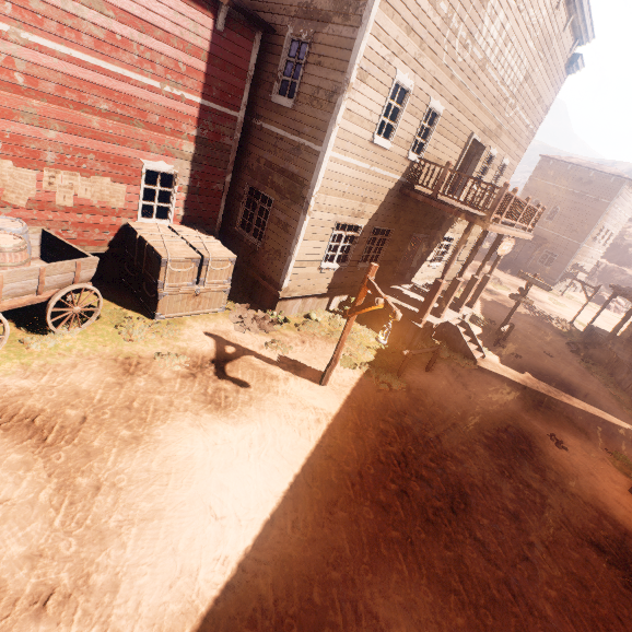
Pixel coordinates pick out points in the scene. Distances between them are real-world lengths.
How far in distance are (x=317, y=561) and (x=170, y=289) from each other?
6.69m

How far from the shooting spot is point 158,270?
27.6 feet

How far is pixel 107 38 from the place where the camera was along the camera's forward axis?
23.7 feet

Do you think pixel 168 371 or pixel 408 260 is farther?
pixel 408 260

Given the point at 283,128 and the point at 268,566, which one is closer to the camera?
the point at 268,566

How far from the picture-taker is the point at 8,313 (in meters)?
7.38

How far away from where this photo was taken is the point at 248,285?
1165 centimetres

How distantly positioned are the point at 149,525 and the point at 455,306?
1334cm

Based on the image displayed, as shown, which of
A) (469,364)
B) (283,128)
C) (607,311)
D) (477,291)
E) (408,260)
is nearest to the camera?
(283,128)

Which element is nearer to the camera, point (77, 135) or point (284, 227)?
point (77, 135)

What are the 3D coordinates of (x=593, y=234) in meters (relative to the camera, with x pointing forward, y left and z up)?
(32.38, -26.22, 7.67)

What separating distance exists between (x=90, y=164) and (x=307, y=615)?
378 inches

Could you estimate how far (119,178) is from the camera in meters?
8.69

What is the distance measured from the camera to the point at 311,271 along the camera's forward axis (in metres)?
10.9

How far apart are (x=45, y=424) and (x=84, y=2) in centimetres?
763

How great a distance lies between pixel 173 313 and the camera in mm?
9245

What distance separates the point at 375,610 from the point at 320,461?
2.46m

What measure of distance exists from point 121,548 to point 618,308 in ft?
156

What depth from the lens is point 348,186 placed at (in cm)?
999

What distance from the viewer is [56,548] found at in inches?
171

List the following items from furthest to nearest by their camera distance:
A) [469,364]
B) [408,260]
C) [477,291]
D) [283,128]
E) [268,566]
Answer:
1. [408,260]
2. [477,291]
3. [469,364]
4. [283,128]
5. [268,566]

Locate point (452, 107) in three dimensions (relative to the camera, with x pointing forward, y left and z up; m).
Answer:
(11.35, -4.43, 6.75)

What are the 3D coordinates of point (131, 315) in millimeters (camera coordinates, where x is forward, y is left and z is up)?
(8842, 4561, 4)
